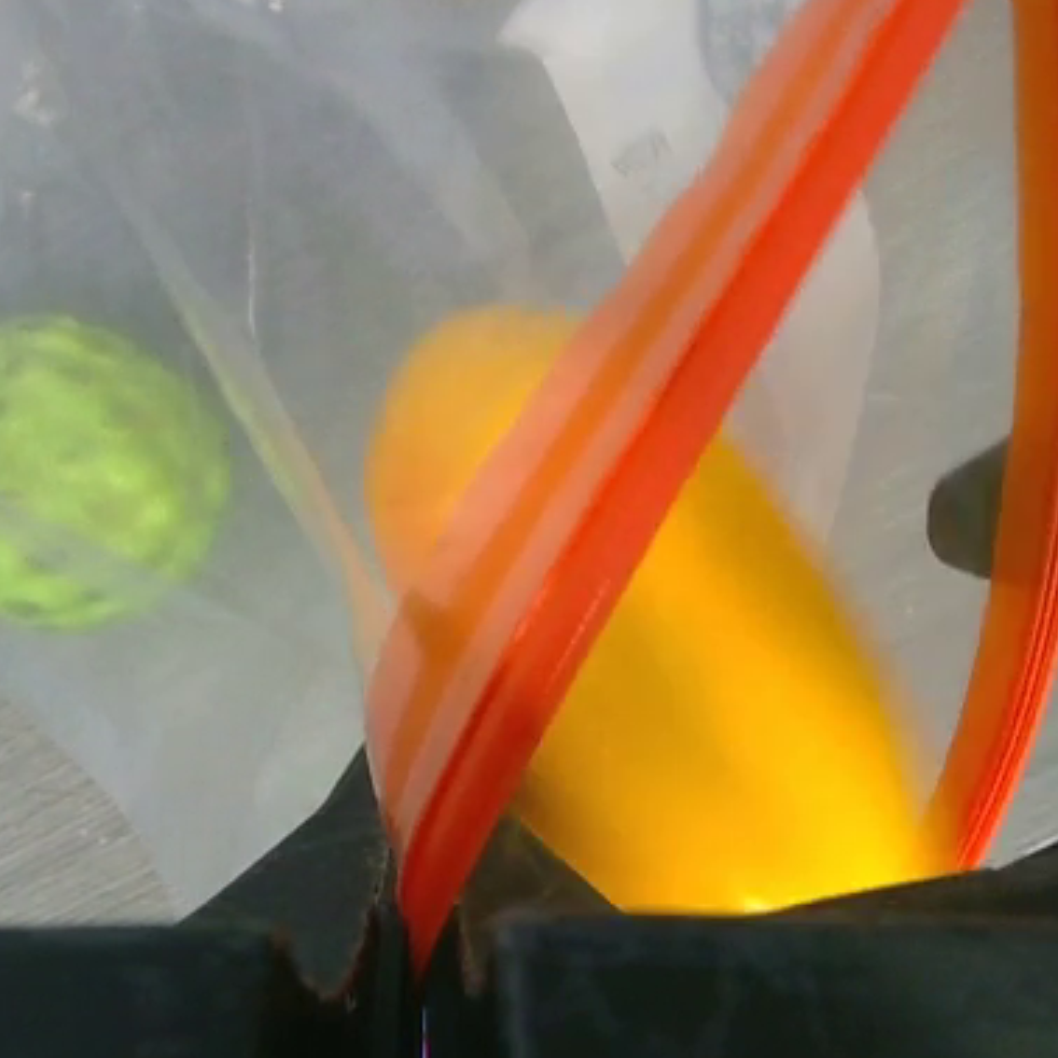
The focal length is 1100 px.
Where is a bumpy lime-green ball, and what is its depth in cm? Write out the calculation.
Location: (85, 457)
Endpoints: (33, 625), (127, 343)
Span in pixels = √((127 − 33)² + (625 − 343)²) = 297 px
Physical span ≈ 8.8 cm
Depth = focal length × physical span / span in pixels = 1100 × 8.8 / 297 = 32.6 cm
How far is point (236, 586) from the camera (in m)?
0.327
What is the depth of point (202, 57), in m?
0.288
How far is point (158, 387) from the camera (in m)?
0.308
